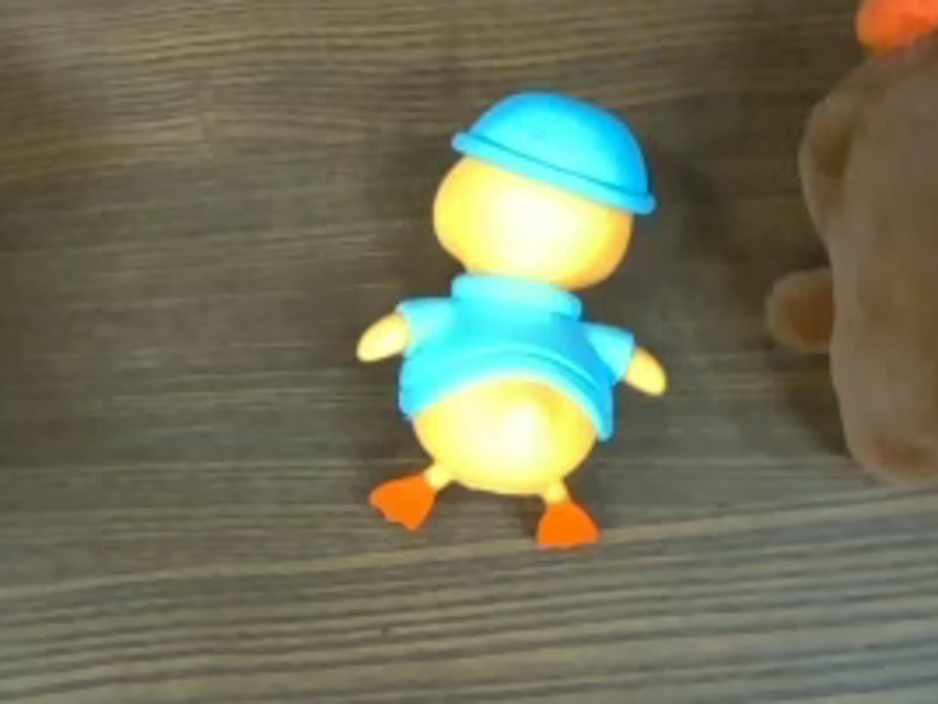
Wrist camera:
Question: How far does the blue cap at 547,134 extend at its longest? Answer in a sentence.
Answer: I'd guess 0.043 m.

